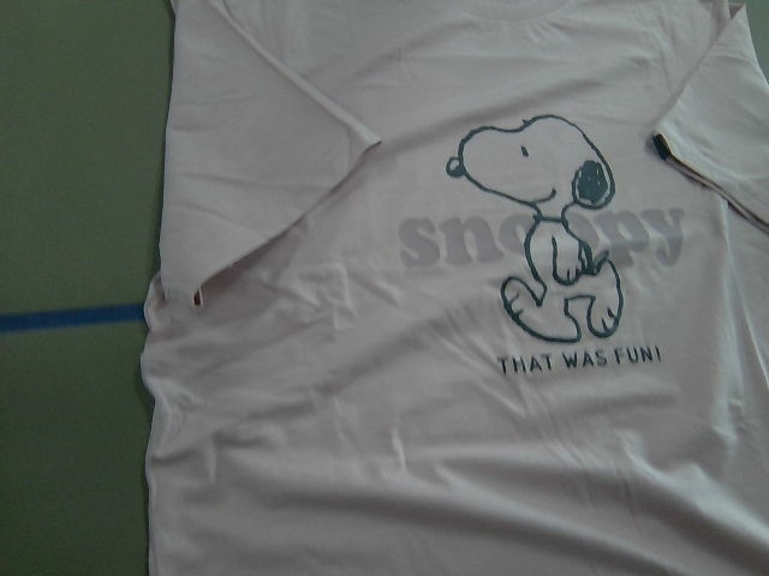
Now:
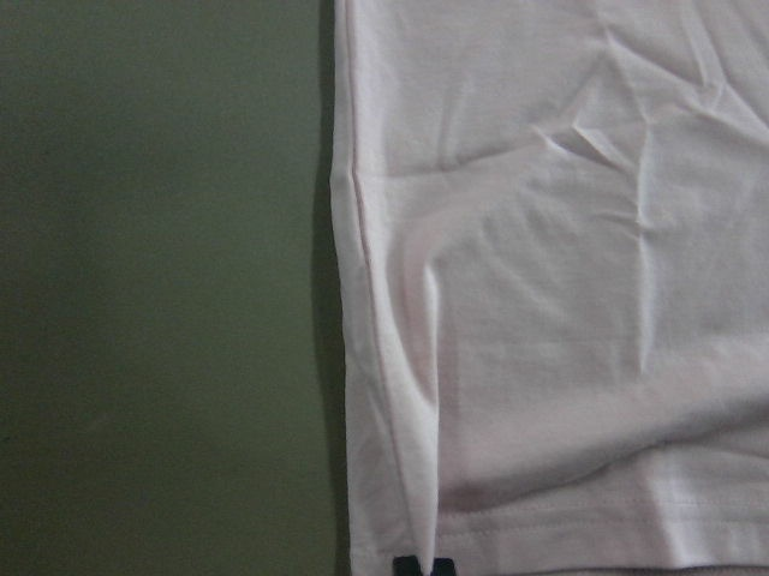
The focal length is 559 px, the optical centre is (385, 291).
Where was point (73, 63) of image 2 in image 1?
out of view
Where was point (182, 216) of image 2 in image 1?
out of view
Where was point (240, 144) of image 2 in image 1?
out of view
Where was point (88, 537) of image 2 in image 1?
out of view
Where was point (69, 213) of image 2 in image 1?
out of view
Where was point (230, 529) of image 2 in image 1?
out of view
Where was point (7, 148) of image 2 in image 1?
out of view
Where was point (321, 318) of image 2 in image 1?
out of view
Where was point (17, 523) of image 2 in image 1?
out of view
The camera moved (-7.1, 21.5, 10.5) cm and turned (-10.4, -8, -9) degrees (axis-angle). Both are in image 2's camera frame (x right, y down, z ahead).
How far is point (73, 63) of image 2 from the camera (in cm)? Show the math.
Match in image 1: out of view, so can't triangulate
Depth by eye ≈ 17.9 cm
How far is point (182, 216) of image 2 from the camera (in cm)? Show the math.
Match in image 1: out of view, so can't triangulate
Depth by eye ≈ 17.6 cm
